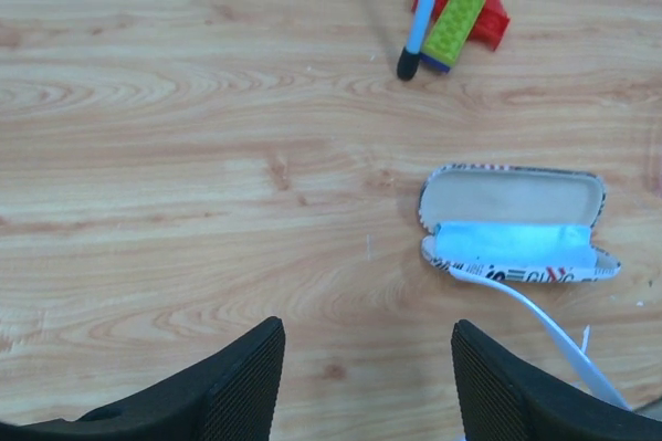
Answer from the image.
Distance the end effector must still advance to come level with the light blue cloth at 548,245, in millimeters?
197 mm

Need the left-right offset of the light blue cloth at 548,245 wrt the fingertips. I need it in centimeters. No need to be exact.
right by 15 cm

